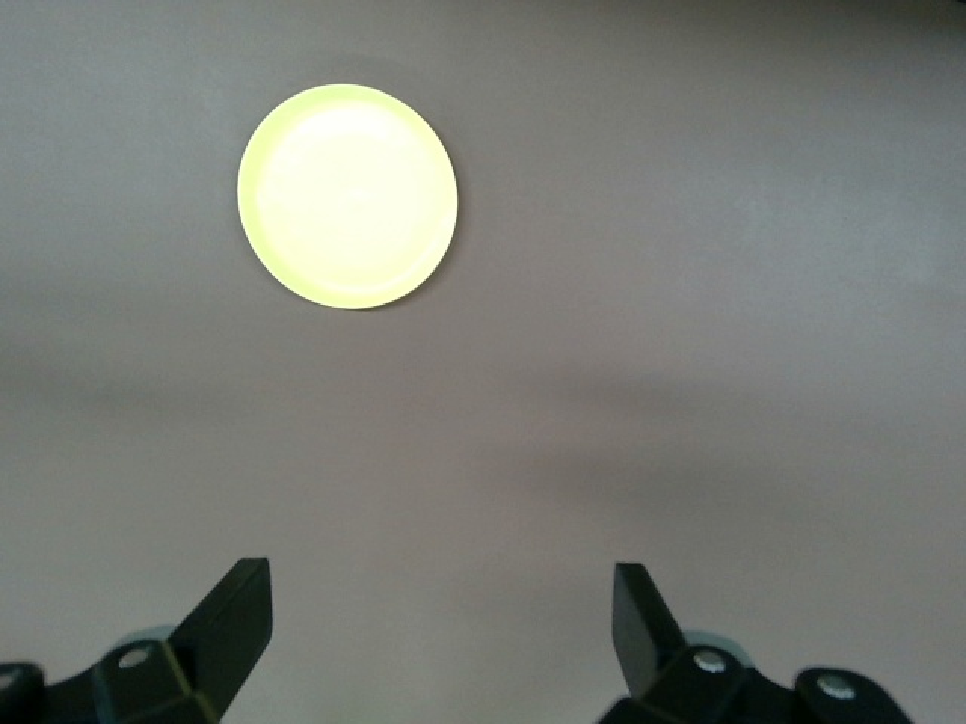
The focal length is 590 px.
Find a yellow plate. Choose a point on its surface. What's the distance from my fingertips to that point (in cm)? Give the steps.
Where the fingertips would meet: at (448, 576), depth: about 16.4 cm
Yellow plate: at (347, 180), depth: about 50.5 cm
Forward = object depth - fingertip depth = 50.5 - 16.4 = 34.1 cm
Right of the fingertips: about -11.0 cm
Down from the fingertips: about -21.9 cm
Distance = sqrt(forward^2 + right^2 + down^2) = sqrt(34.1^2 + (-11.0)^2 + (-21.9)^2) = 42.0 cm
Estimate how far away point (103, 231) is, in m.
0.505
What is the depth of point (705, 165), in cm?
52.5
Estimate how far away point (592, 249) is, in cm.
53.5
